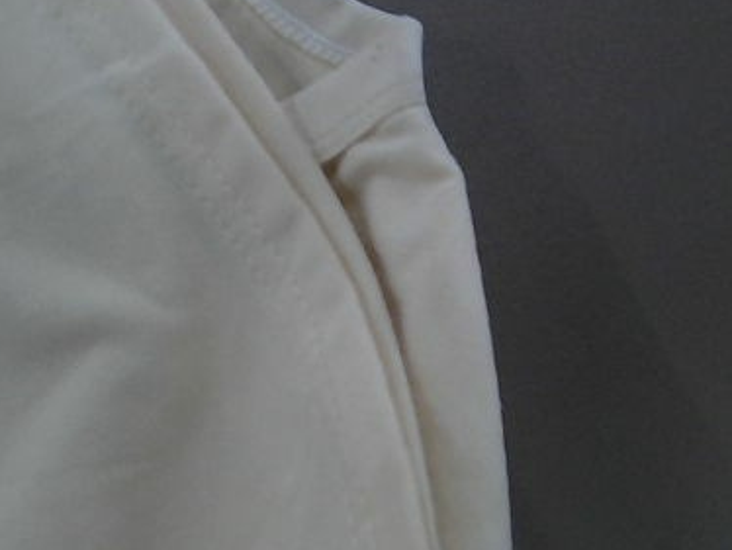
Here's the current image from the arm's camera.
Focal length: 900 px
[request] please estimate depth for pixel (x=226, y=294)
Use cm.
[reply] 19.7
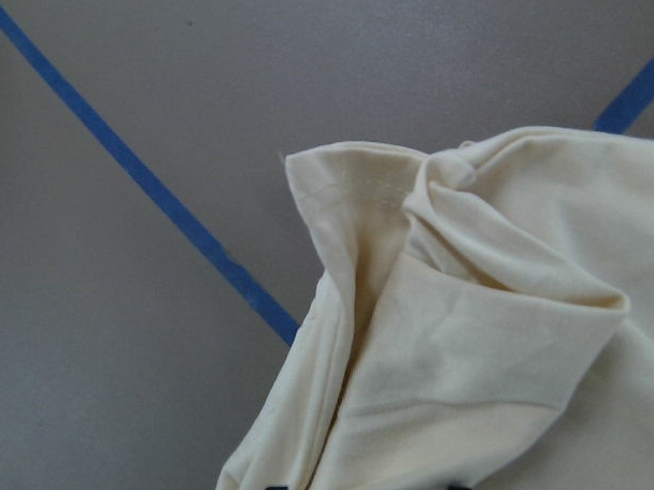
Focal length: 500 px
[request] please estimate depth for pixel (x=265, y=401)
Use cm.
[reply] 21.6
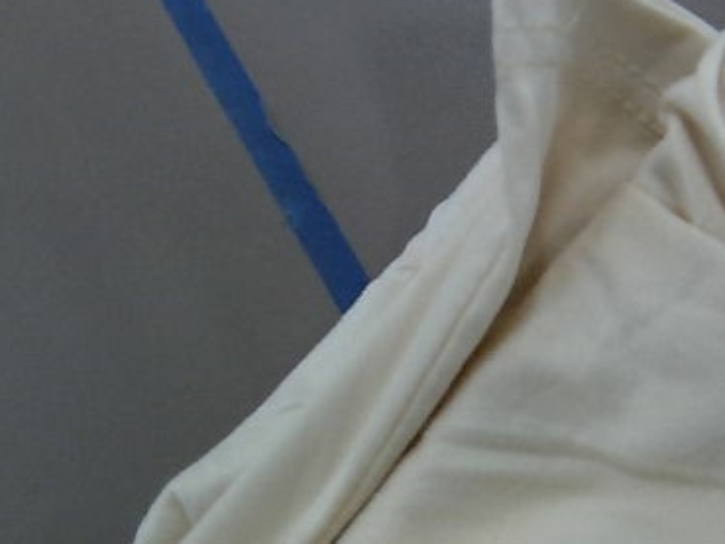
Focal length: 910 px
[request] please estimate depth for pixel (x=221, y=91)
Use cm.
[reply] 23.2
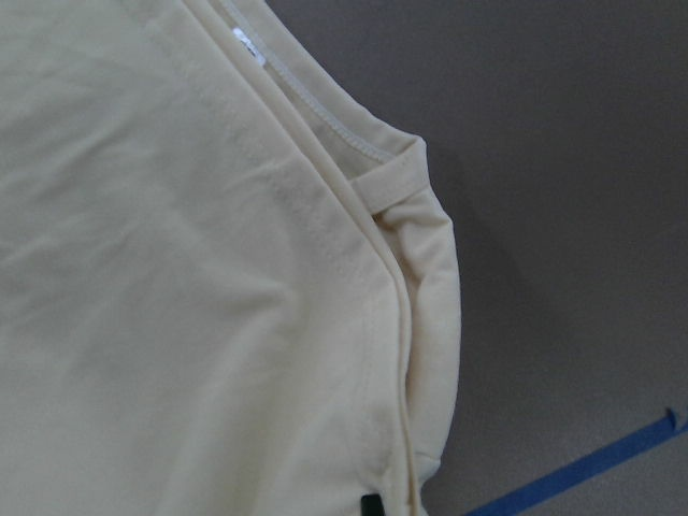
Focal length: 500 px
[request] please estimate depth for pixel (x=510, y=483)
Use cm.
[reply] 22.4
